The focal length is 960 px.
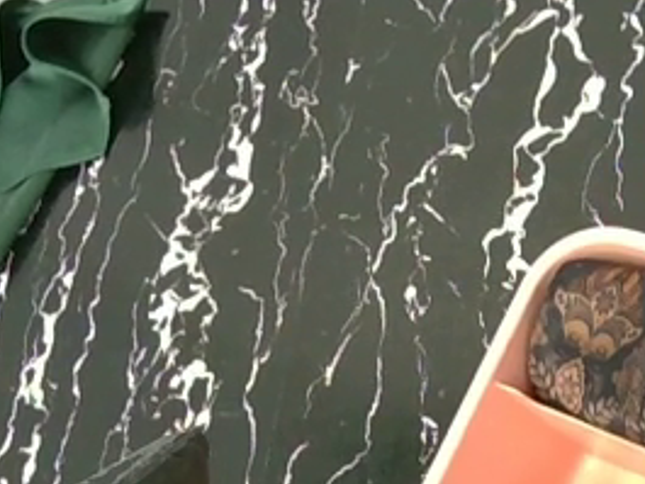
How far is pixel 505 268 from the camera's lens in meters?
0.44

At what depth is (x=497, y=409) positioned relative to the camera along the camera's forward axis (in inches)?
12.64

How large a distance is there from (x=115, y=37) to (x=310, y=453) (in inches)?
14.90

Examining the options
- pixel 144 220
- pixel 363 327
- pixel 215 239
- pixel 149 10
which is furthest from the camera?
pixel 149 10

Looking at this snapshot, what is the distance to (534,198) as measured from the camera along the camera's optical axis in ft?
1.47

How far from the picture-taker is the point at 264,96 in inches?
23.78

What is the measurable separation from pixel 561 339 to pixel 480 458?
0.164 ft

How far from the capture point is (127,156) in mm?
656

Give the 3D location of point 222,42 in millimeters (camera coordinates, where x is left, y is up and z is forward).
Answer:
(63, 129, 656)

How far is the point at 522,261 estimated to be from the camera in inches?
17.14

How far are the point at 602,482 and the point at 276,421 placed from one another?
177 millimetres

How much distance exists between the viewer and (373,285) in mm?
482

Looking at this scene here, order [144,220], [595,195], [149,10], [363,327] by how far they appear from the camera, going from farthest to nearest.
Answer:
1. [149,10]
2. [144,220]
3. [363,327]
4. [595,195]

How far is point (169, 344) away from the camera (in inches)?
21.59

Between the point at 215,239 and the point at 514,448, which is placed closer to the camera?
the point at 514,448

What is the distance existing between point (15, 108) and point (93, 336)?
248mm

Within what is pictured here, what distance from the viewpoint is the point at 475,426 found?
1.037 feet

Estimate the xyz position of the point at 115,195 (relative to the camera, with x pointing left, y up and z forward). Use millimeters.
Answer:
(130, 28, 644)

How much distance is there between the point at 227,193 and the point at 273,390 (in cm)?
14.2

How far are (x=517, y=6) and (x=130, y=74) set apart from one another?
0.30 metres

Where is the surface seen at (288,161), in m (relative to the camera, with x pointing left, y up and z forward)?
(0.018, 0.045, 0.563)

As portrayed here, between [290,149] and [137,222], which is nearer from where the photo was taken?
[290,149]

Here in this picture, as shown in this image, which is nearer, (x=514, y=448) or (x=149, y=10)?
(x=514, y=448)
